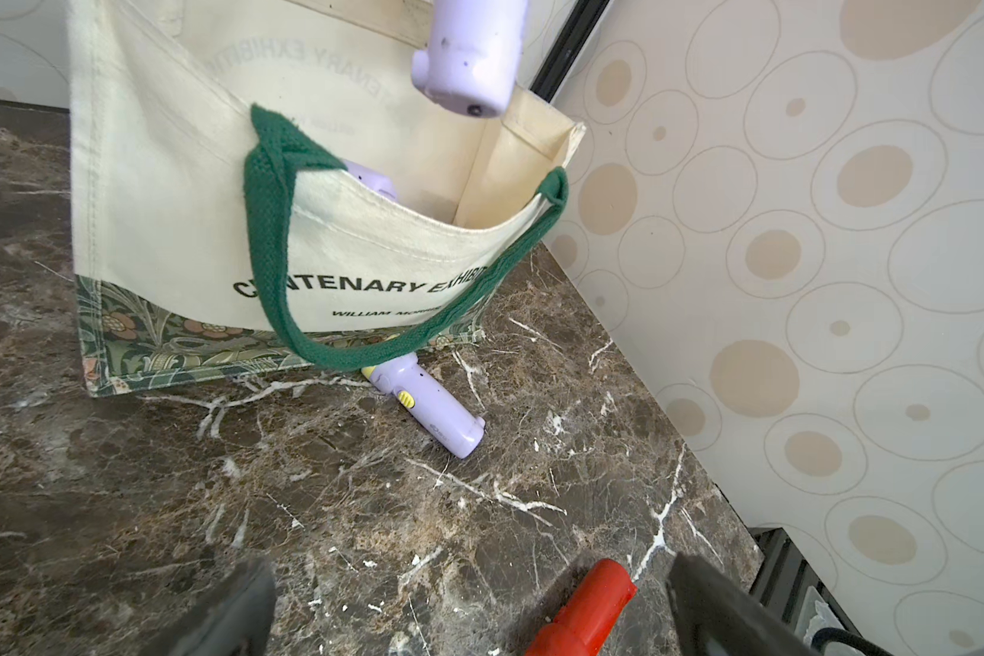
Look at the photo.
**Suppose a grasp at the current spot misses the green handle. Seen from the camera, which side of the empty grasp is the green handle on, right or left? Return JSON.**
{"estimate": "left"}

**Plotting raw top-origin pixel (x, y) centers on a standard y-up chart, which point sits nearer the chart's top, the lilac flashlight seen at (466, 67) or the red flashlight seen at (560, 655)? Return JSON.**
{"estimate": "the red flashlight"}

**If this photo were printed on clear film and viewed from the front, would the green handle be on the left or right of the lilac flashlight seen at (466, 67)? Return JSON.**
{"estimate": "left"}

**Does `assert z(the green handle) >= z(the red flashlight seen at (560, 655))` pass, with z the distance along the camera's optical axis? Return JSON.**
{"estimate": "no"}

